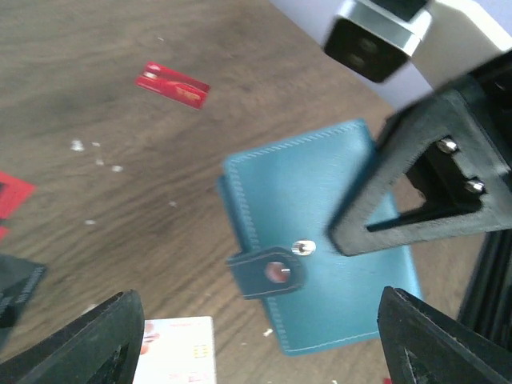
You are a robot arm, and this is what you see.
With depth measured from the camera, does `depth(the white card at column 178, row 350) > depth(the red card at column 158, row 79)` hold? Answer in JSON.
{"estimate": "no"}
Suppose a haze effect is added that grows stronger toward the top of the picture; which of the white card at column 178, row 350 or the red card at column 158, row 79 looks hazier? Answer in JSON.
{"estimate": "the red card"}
From the camera's point of view, which way should the gripper move to reach the red card at column 158, row 79, left or right? Answer in JSON.
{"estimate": "left"}
To look directly at the red card at column 158, row 79, should a person sharing the camera's viewpoint turn left or right? Answer in JSON.
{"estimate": "left"}
To get farther from the white card at column 178, row 350, which way should the gripper slide sideways in the camera's view, right or left? Answer in JSON.
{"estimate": "right"}
